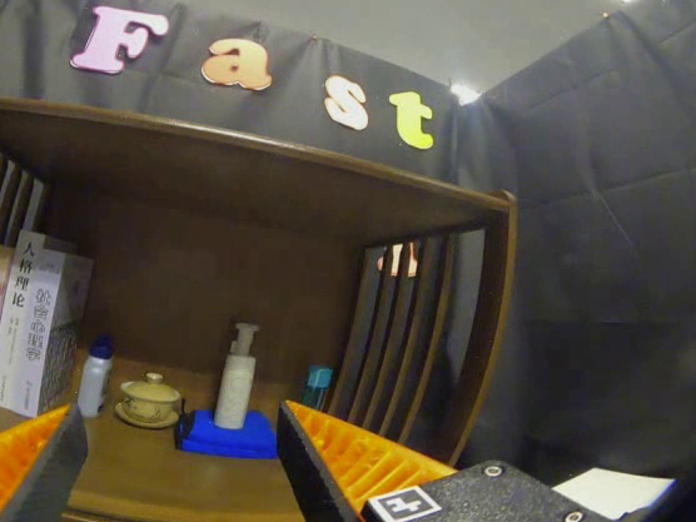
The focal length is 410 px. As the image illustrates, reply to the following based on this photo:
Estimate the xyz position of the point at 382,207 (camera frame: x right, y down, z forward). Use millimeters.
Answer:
(40, -65, 447)

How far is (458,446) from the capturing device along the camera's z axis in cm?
36.6

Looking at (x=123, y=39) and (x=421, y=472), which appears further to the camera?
(x=123, y=39)

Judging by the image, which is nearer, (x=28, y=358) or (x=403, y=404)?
(x=28, y=358)

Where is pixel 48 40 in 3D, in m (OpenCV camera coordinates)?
(-0.794, -0.757, 0.784)

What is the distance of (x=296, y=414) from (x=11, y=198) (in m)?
0.460

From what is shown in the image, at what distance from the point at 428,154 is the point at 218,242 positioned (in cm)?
99.7

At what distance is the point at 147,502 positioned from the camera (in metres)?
0.288

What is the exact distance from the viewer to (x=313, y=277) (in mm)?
681

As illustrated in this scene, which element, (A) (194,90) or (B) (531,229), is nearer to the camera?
(A) (194,90)

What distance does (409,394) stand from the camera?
0.473 metres

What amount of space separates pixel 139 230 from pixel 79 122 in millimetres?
340

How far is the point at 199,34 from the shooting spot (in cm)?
103.8

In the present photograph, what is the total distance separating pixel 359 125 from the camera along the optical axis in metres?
1.260

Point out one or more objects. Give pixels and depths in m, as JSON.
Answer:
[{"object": "small teal bottle", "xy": [317, 384], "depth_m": 0.574}, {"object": "pump bottle", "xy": [235, 378], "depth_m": 0.538}, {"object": "saucer", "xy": [149, 422], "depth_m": 0.460}, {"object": "wooden cabinet", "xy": [194, 294], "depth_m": 0.600}, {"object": "countertop", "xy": [144, 482], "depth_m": 0.325}, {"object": "small white bottle", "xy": [94, 377], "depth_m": 0.421}]

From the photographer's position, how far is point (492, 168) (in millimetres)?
1346

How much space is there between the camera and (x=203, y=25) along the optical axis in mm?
1049

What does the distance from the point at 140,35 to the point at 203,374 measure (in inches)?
43.56
